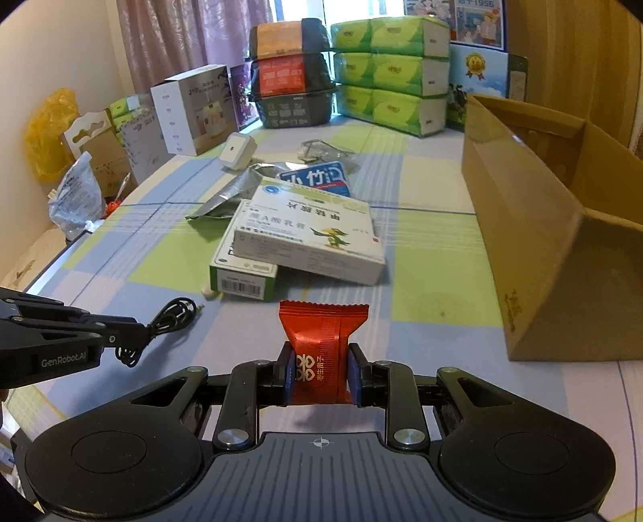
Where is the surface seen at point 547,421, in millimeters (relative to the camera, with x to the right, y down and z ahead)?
(55, 34, 52)

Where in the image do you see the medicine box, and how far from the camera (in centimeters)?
(310, 240), 24.3 centimeters

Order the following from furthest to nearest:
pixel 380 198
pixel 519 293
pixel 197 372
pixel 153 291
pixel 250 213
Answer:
pixel 380 198 → pixel 153 291 → pixel 250 213 → pixel 519 293 → pixel 197 372

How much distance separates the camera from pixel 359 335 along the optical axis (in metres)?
0.227

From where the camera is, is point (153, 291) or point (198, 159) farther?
point (198, 159)

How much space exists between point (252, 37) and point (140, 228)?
0.479 metres

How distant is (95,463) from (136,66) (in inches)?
85.34

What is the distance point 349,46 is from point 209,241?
1.757 feet

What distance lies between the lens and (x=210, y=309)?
0.259m

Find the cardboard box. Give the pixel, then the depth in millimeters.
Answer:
(535, 249), 157 millimeters

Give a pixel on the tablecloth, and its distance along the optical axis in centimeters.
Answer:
(422, 249), 29.4 centimeters

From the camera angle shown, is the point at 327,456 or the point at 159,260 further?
the point at 159,260

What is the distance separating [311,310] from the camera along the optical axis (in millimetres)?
142

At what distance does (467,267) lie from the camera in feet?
0.884

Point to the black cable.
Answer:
[169, 321]

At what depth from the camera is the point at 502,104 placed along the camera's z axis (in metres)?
0.315

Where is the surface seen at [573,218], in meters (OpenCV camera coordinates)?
(0.126, -0.030, 0.109)

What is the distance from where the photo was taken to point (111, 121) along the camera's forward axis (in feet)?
3.699

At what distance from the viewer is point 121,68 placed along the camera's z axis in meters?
1.314

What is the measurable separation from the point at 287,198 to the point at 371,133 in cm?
37.8

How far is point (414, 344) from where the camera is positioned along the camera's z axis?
21.5 cm
